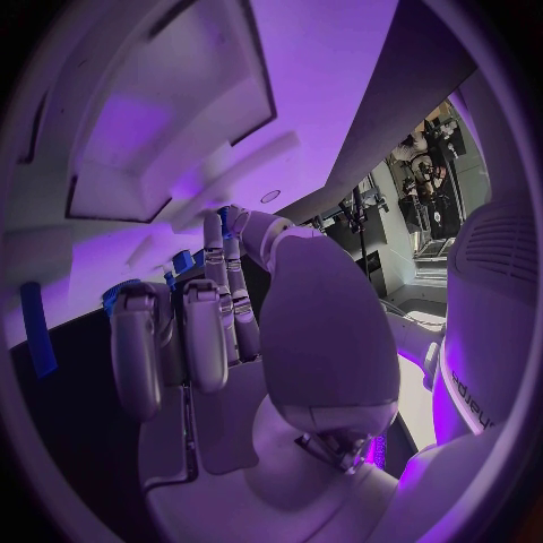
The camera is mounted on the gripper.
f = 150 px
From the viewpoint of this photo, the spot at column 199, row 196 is 0.09 m away.
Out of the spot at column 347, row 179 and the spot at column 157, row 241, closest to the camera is the spot at column 157, row 241.
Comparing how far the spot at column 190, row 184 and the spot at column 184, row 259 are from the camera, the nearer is the spot at column 190, row 184.
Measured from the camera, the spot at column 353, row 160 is 0.18 m away.
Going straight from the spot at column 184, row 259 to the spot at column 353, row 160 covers 0.25 m.
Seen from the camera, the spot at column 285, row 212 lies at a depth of 0.29 m.
